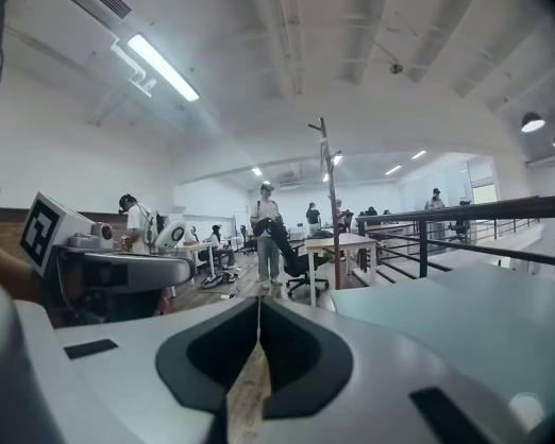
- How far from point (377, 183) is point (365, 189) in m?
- 0.57m
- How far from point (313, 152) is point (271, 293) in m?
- 2.49m
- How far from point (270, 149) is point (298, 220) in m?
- 3.30m
